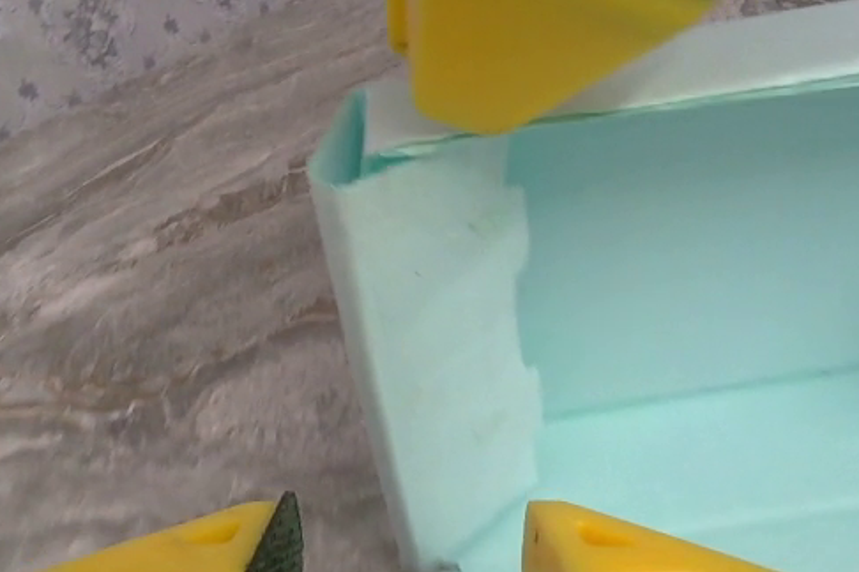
the box near column 656, row 306 left or right of hand: right
the box near column 656, row 306 depth along approach from the jaw tips: 74 millimeters
